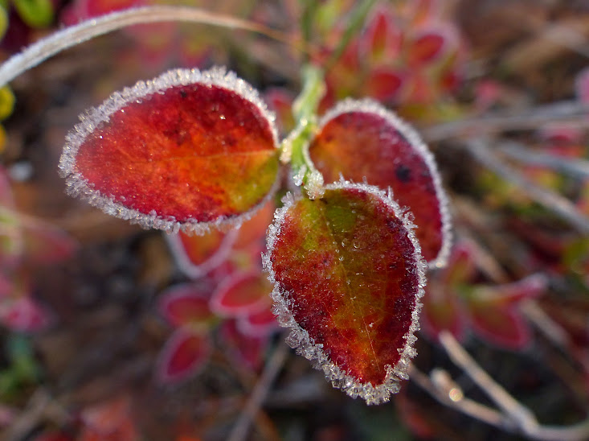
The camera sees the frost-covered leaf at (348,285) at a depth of 2.5 in.
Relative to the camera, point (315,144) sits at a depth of 3.1 in.
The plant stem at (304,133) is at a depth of 3.1 in.
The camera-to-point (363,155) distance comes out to 3.0 in.
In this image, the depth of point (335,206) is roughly 2.6 in.
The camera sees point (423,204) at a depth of 3.0 in.
